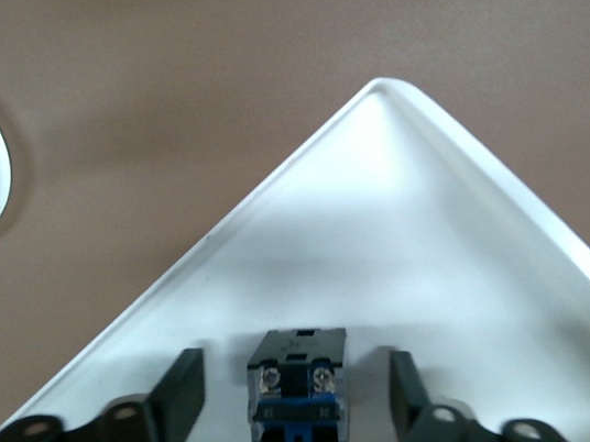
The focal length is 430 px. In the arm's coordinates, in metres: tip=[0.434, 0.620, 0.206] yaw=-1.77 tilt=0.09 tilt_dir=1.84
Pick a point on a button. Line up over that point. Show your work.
Button: at (297, 405)
Where the gripper would land: (299, 369)
Gap right in the image ≈ 0.004 m
Gap up in the image ≈ 0.009 m, after correcting for the viewing angle (in raw pixels, the point is below the landing spot)
Image right, in the arm's axes = (cos(yaw), sin(yaw)) = (cos(-1.77), sin(-1.77)) = (-0.198, -0.980)
Image up, in the arm's axes = (-sin(yaw), cos(yaw)) = (0.980, -0.198)
Move = gap right × image right + gap up × image up = 0.004 × (-0.198, -0.980) + 0.009 × (0.980, -0.198) = (0.008, -0.006) m
New position = tip + move = (0.434, 0.620) + (0.008, -0.006) = (0.442, 0.614) m
Distance to move = √(0.008² + (-0.006)²) = 0.010 m
Lined up before the move (within 0.02 m)? 0.010 < 0.02, so yes
